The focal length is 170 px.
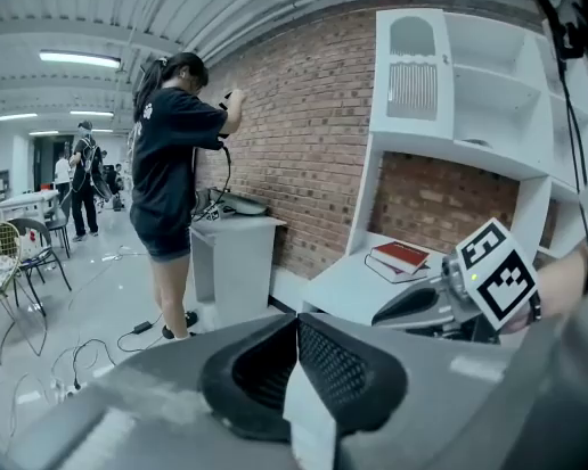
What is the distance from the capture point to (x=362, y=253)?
76.4 centimetres

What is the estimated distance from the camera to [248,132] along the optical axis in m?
1.260

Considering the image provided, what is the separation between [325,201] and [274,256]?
1.980ft

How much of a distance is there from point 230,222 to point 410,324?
0.962m

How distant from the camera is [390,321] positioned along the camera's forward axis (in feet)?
0.647

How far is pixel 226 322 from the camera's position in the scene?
1.021 m

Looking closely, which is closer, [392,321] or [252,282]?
[392,321]

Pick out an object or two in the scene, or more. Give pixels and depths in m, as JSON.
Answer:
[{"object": "person", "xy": [173, 170], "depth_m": 0.528}, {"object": "white cabinet", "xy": [233, 261], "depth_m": 0.930}]

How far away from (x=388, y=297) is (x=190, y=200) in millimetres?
775

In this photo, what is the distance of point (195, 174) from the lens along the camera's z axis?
1.849 metres

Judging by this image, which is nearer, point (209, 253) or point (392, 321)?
point (392, 321)

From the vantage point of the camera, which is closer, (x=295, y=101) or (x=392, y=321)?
(x=392, y=321)

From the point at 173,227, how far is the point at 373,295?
723mm

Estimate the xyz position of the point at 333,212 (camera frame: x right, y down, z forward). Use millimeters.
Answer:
(237, -136, 1015)

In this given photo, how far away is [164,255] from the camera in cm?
60.1

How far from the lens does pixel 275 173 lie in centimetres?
119.6

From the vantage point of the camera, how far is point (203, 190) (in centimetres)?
100.0

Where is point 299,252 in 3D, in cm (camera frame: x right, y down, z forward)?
(3.6, 12.2, 121.3)
